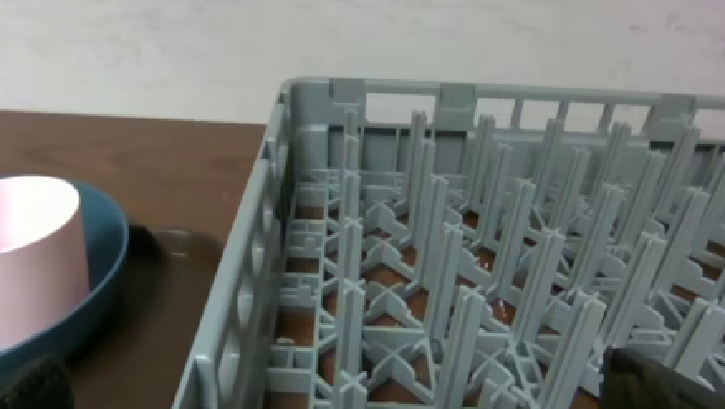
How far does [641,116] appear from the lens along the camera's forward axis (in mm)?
465

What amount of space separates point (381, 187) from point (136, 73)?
0.32 meters

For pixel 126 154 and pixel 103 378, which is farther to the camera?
pixel 126 154

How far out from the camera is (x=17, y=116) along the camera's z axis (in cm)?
58.8

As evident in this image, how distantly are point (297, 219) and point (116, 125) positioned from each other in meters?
0.29

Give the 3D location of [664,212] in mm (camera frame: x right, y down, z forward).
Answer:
(237, 7, 438)

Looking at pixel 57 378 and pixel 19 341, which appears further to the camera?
pixel 19 341

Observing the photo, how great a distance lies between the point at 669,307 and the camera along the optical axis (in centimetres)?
37.0

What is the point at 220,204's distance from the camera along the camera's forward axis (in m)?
0.46

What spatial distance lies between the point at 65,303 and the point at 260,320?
4.26 inches

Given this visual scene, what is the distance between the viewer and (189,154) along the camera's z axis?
21.04 inches

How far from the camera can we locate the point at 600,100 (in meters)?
0.45

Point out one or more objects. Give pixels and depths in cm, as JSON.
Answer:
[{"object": "blue plate", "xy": [48, 340], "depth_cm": 26.7}, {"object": "pink cup", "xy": [9, 254], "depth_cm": 24.3}]

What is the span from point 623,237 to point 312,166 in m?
0.25

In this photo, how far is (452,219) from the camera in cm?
44.7

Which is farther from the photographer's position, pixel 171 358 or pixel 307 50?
pixel 307 50

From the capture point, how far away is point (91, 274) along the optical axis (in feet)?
1.10

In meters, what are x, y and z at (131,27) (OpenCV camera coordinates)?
(-0.245, -0.188, 0.552)
